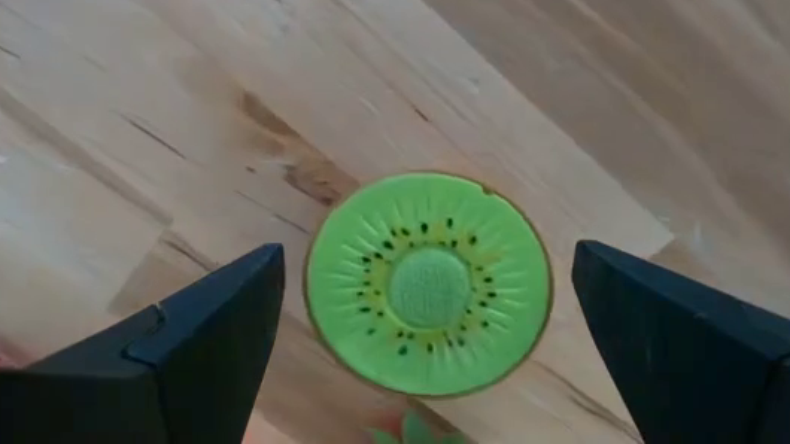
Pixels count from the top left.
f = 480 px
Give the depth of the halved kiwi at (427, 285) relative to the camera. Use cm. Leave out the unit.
9.8
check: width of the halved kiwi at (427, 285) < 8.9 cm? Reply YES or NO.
YES
